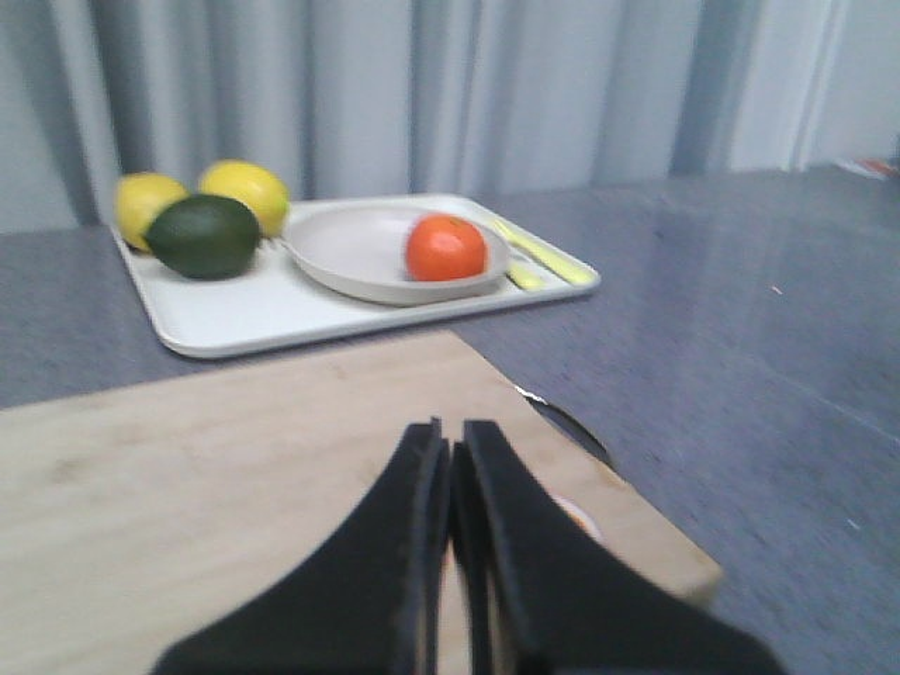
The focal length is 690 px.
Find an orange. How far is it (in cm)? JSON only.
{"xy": [445, 246], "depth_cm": 54.6}
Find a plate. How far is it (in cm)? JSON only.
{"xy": [352, 246], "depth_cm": 66.2}
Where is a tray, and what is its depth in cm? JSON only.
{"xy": [270, 308], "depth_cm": 52.4}
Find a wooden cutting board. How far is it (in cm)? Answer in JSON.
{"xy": [161, 499], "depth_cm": 31.2}
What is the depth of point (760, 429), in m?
0.441
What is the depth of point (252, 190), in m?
0.615
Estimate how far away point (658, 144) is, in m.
1.033
